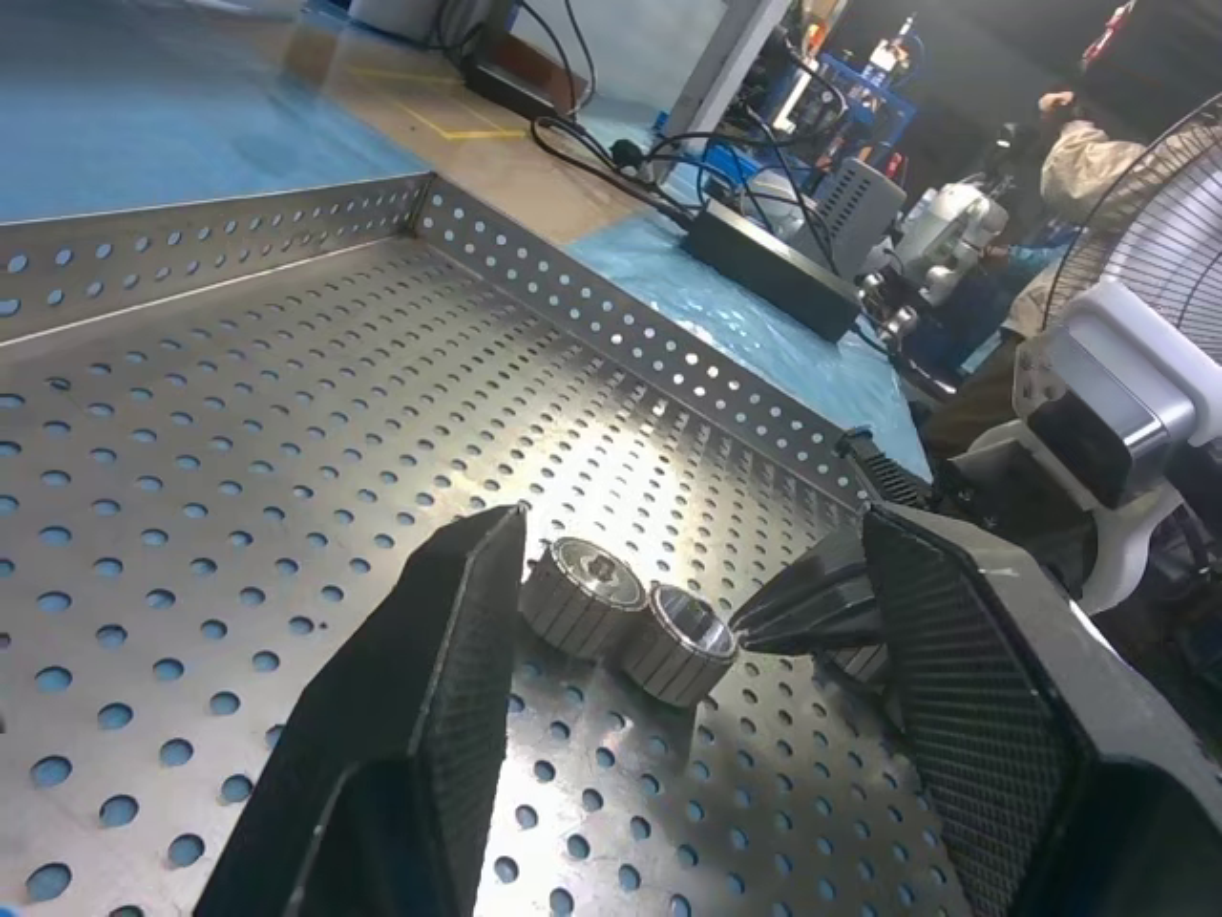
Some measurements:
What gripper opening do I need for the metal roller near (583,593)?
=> 1.3 inches
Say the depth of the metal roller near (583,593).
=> 8.8 inches
